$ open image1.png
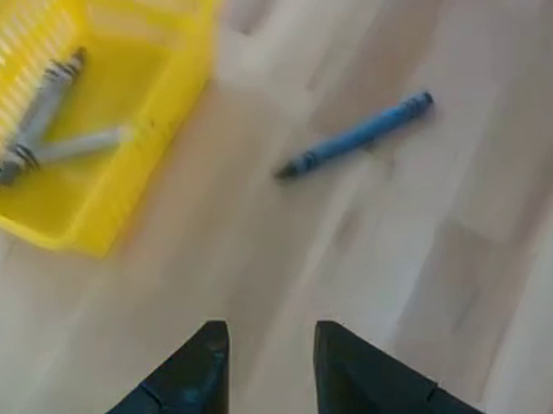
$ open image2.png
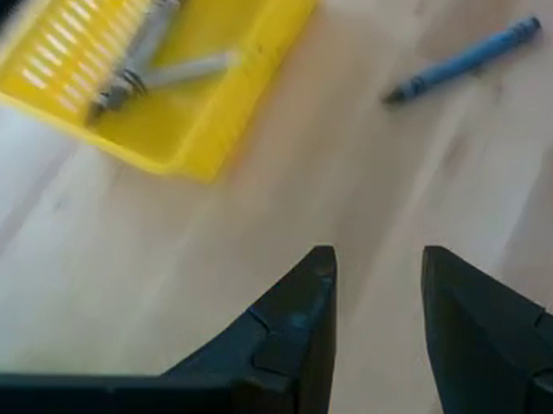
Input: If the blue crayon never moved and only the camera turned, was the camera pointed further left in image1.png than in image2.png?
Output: no
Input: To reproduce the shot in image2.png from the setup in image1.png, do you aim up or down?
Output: down
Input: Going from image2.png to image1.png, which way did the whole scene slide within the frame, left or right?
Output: left
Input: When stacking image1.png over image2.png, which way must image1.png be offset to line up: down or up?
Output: up
